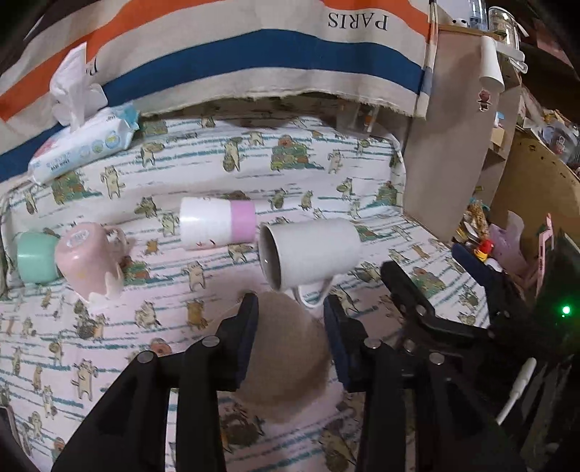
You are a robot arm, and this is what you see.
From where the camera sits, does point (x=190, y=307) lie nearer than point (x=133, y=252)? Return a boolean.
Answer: true
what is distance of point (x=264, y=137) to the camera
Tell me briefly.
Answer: From the viewpoint of this photo, point (x=264, y=137) is 32.9 centimetres away.
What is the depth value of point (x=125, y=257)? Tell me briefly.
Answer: In camera coordinates, point (x=125, y=257) has a depth of 28.1 centimetres.
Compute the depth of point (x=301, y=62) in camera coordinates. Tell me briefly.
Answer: Relative to the camera, point (x=301, y=62) sits at a depth of 25.8 centimetres.
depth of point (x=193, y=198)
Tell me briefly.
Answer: The camera is separated from point (x=193, y=198) by 28.7 centimetres.
